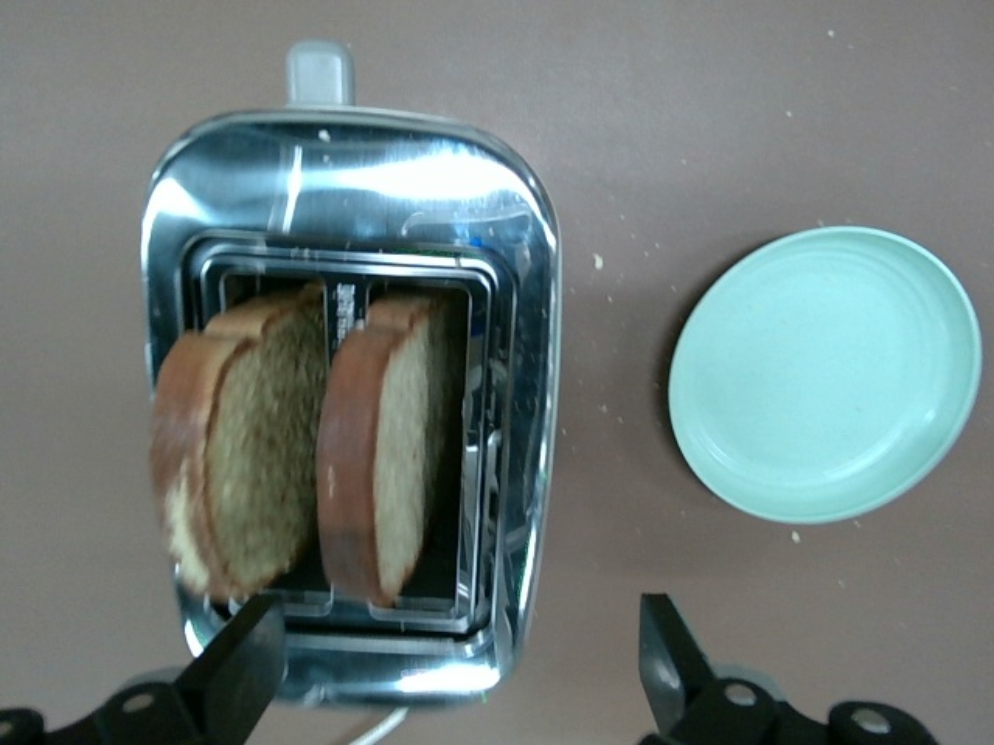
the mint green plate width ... 19.8 cm
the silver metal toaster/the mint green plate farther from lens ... the mint green plate
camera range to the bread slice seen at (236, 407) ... 19.5 cm
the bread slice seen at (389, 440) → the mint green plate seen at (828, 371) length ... 32.9 cm
